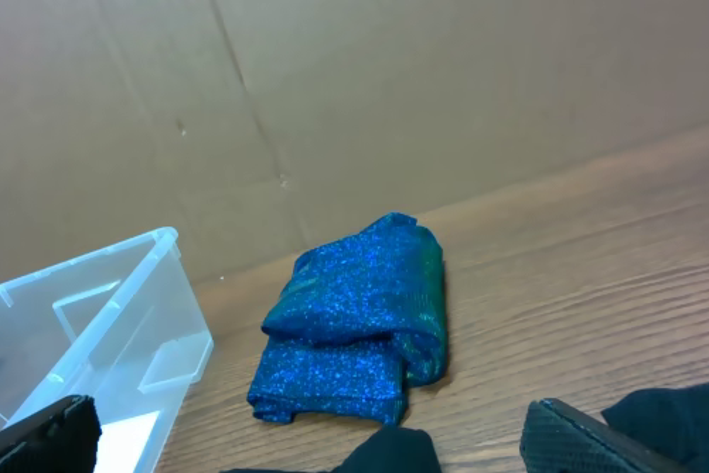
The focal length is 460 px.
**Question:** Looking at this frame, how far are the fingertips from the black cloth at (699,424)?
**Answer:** 0.26 m

